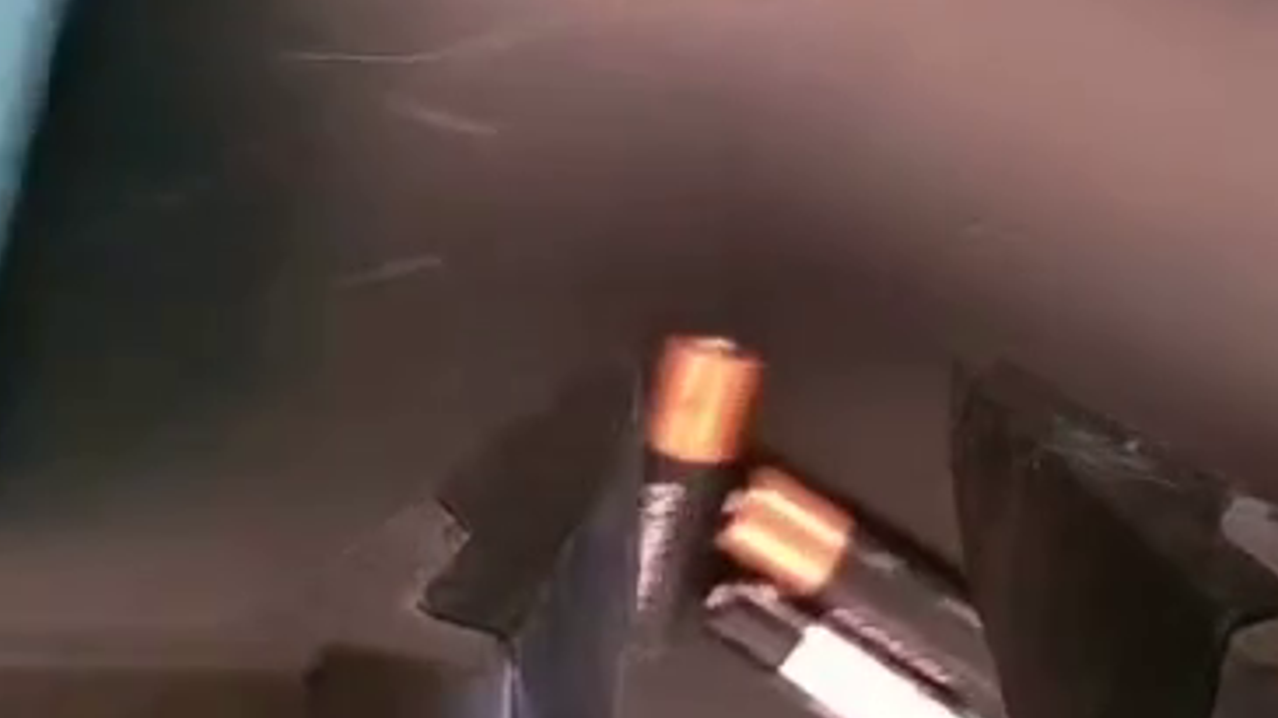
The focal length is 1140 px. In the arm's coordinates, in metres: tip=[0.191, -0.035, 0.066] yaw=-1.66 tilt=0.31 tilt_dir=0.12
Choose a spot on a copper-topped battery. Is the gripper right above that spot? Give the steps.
Copper-topped battery: at (709, 373)
Spot straight below the gripper: (774, 302)
Offset right in the picture ≈ -0.010 m
Offset up in the picture ≈ -0.010 m
Picture right, in the arm's axes = (cos(yaw), sin(yaw)) = (cos(-1.66), sin(-1.66)) = (-0.089, -0.996)
Picture up, in the arm's axes = (-sin(yaw), cos(yaw)) = (0.996, -0.089)
Move = offset right × picture right + offset up × picture up = -0.010 × (-0.089, -0.996) + (-0.010) × (0.996, -0.089) = (-0.009, 0.011) m
New position = tip + move = (0.191, -0.035) + (-0.009, 0.011) = (0.182, -0.024) m
Length of the move = √((-0.009)² + 0.011²) = 0.014 m
Lined up (within 0.02 m)? 0.014 < 0.02, so yes
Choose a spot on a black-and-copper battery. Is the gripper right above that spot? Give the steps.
Black-and-copper battery: at (887, 600)
Spot straight below the gripper: (774, 302)
Offset right in the picture ≈ 0.019 m
Offset up in the picture ≈ -0.047 m
Picture right, in the arm's axes = (cos(yaw), sin(yaw)) = (cos(-1.66), sin(-1.66)) = (-0.089, -0.996)
Picture up, in the arm's axes = (-sin(yaw), cos(yaw)) = (0.996, -0.089)
Move = offset right × picture right + offset up × picture up = 0.019 × (-0.089, -0.996) + (-0.047) × (0.996, -0.089) = (-0.049, -0.015) m
New position = tip + move = (0.191, -0.035) + (-0.049, -0.015) = (0.142, -0.050) m
Length of the move = √((-0.049)² + (-0.015)²) = 0.051 m
Lined up (within 0.02 m)? 0.051 ≥ 0.02, so no
